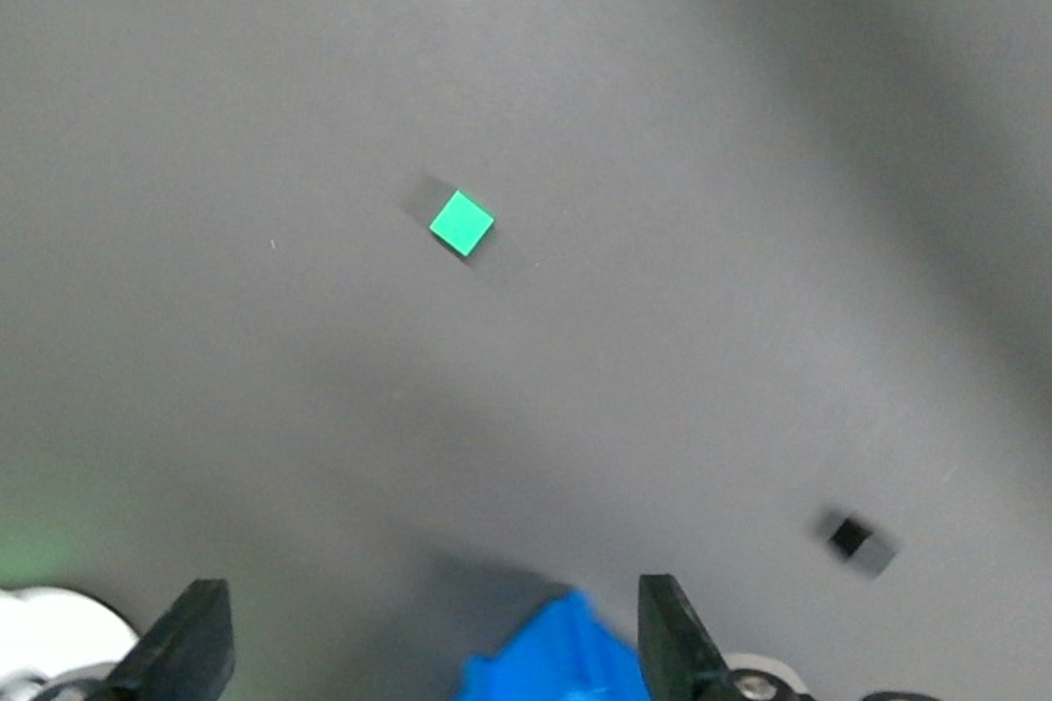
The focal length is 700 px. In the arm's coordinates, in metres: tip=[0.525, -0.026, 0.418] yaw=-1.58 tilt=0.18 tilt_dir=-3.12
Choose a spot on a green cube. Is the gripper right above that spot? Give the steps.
Green cube: pixel (462, 224)
Going straight down, the gripper lands at: (464, 300)
Error right in the picture ≈ 0.001 m
Error up in the picture ≈ 0.064 m
Picture right, in the arm's axes = (cos(yaw), sin(yaw)) = (cos(-1.58), sin(-1.58)) = (-0.009, -1.000)
Picture up, in the arm's axes = (-sin(yaw), cos(yaw)) = (1.000, -0.009)
Move = error right × picture right + error up × picture up = 0.001 × (-0.009, -1.000) + 0.064 × (1.000, -0.009) = (0.064, -0.002) m
New position = tip + move = (0.525, -0.026) + (0.064, -0.002) = (0.589, -0.028) m
Distance to move = √(0.064² + (-0.002)²) = 0.064 m
Lined up (within 0.02 m)? 0.064 ≥ 0.02, so no
